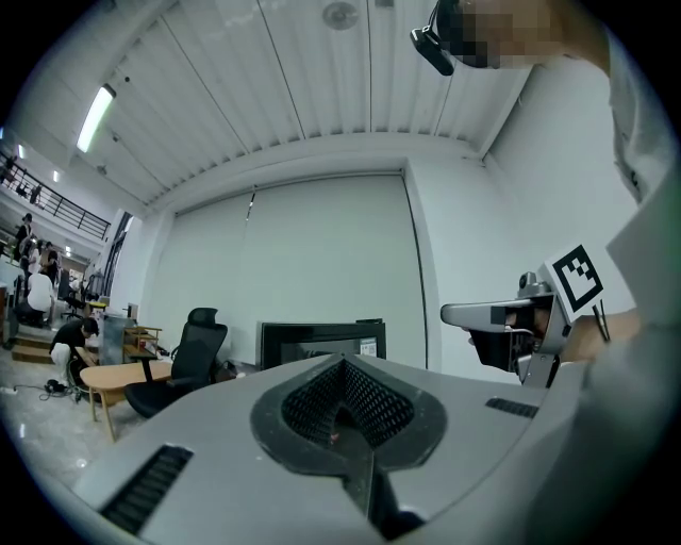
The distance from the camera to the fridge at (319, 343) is 40.0 centimeters.
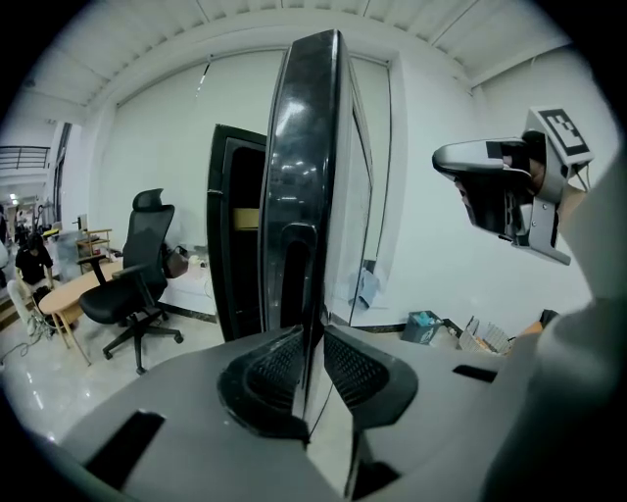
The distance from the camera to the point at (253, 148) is 20.1 centimeters.
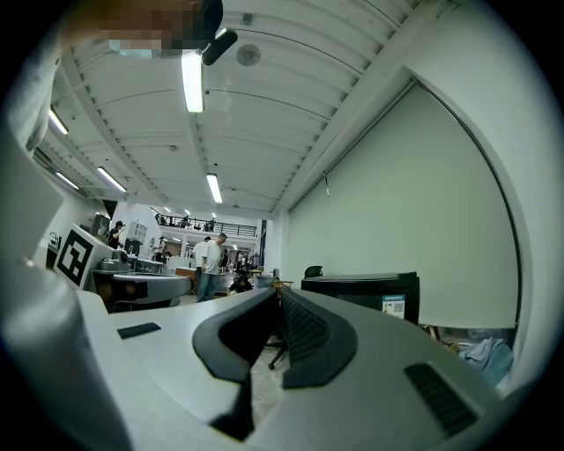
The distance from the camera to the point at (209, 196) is 357.3 centimeters.
